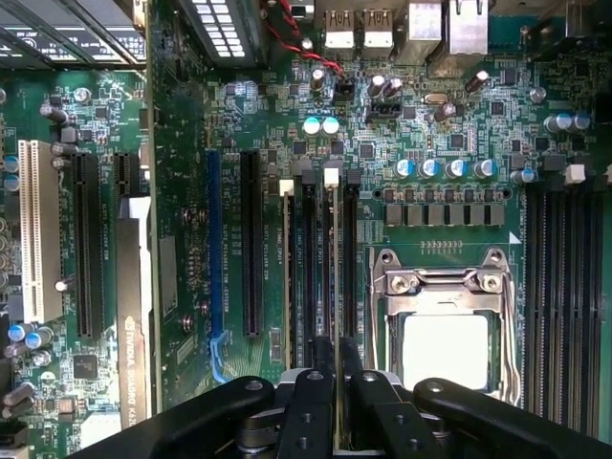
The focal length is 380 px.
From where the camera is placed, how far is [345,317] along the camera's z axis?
0.621ft

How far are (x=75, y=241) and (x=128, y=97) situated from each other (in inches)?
3.00

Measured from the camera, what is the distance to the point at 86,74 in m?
0.186

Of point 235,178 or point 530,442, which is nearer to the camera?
point 530,442

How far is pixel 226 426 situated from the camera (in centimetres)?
8.9

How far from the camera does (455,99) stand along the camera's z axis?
0.620 ft

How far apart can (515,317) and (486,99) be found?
11.2 cm

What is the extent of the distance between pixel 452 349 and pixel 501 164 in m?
0.097

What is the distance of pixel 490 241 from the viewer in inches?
7.52

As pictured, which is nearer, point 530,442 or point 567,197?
point 530,442

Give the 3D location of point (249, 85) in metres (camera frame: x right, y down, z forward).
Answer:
(-0.028, -0.074, 0.188)

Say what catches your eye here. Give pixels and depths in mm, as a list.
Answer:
- motherboard (192,144): 155 mm

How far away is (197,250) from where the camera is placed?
15.9 centimetres

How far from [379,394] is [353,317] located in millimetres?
90

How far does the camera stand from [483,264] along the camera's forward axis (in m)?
0.191

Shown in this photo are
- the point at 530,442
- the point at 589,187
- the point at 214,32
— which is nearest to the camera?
the point at 530,442

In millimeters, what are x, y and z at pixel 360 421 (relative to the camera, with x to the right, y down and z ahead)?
(15, 49, 98)

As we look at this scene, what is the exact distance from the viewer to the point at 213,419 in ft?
0.283
